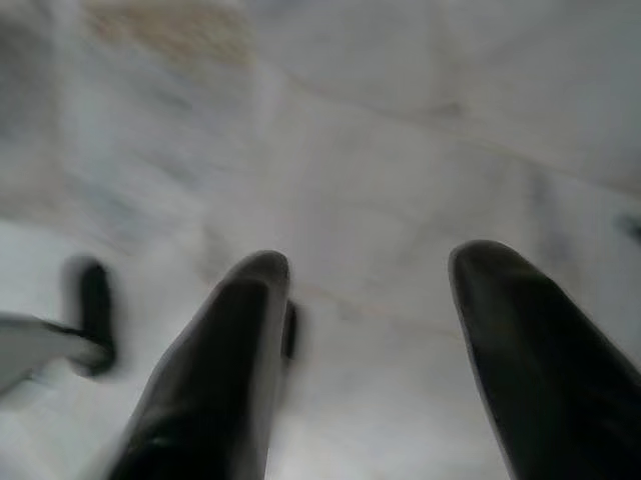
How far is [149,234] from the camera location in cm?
65.9

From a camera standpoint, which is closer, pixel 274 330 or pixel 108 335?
pixel 274 330

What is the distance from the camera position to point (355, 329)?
25.88 inches

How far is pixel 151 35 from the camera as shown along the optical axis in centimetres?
65.5

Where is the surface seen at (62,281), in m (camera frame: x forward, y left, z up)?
(0.662, 0.423, -0.077)

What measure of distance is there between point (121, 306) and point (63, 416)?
0.213m

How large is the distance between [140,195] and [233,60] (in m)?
0.266

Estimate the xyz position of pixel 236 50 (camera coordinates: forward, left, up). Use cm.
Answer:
(65.4, 13.6, 29.8)

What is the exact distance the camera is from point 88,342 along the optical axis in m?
0.599

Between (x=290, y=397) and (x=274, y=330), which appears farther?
(x=290, y=397)

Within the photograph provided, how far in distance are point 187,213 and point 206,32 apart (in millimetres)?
293

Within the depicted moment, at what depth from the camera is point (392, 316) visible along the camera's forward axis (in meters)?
0.654

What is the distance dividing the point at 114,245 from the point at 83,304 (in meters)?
0.102

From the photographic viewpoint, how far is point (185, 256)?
659 mm

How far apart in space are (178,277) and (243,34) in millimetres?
408

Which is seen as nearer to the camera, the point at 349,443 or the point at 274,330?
the point at 274,330

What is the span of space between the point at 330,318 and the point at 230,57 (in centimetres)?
45.1

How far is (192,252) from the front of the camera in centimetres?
65.9

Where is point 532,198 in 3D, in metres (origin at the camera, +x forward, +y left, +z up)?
(0.748, -0.391, 0.067)

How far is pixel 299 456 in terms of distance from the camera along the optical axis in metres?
0.663

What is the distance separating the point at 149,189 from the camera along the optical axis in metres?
0.658
